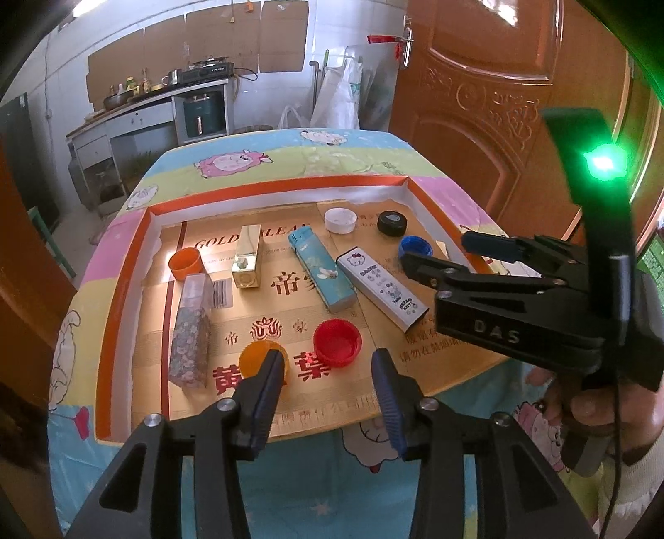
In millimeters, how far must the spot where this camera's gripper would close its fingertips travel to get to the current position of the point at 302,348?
39

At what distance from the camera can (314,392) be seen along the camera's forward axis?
0.482 feet

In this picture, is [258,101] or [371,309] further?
[258,101]

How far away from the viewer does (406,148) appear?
46.2cm

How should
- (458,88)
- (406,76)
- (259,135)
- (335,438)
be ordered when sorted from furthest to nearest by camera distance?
(406,76) → (458,88) → (259,135) → (335,438)

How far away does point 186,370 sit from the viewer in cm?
12.7

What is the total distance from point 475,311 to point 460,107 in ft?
2.481

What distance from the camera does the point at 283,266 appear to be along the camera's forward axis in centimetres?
20.5

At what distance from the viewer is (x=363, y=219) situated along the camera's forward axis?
0.257 meters

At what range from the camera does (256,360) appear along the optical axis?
0.472 ft

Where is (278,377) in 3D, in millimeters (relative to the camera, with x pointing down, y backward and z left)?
(37, -101, 22)

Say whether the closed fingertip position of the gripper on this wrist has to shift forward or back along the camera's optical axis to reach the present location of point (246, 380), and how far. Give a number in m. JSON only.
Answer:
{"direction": "back", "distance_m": 0.041}

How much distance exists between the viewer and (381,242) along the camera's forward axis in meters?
0.234

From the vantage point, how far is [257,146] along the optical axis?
1.313 feet

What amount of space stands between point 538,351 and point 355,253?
0.502 feet

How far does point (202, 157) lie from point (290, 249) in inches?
12.63

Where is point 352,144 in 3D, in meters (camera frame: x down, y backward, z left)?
(-0.280, -0.432, -0.043)

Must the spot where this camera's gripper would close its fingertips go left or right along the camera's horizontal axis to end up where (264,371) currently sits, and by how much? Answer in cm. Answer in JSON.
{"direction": "left", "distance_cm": 2.6}

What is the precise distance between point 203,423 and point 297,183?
23.8 cm

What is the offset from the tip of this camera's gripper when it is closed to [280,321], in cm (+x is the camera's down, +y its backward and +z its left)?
(-1.3, -4.4, 3.4)

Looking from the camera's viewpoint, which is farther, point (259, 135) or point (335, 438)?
point (259, 135)

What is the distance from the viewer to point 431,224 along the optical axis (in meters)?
0.246

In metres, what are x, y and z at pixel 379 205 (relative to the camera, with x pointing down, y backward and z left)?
(-0.096, -0.275, -0.057)

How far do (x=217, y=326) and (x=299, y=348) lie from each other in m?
0.061

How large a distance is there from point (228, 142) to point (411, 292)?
1.525ft

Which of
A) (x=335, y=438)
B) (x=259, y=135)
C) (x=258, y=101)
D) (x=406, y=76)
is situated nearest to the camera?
(x=335, y=438)
